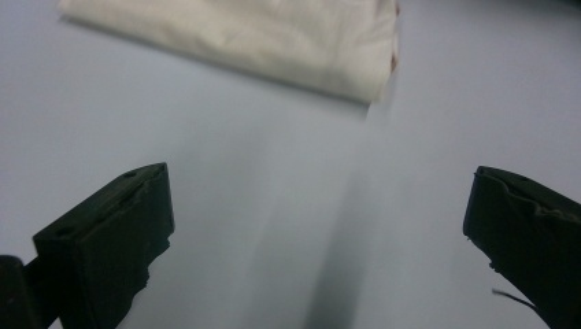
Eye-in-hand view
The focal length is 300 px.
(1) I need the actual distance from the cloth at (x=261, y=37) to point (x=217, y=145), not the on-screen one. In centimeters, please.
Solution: Around 9.2 centimeters, point to point.
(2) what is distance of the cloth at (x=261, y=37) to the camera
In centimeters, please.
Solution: Approximately 21.0 centimeters.
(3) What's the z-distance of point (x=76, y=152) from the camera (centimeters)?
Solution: 16.2 centimeters.
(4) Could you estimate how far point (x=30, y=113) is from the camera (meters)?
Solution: It's roughly 0.172 meters from the lens.
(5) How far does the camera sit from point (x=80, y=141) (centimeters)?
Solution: About 16.6 centimeters.
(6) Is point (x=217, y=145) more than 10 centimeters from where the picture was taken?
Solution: Yes
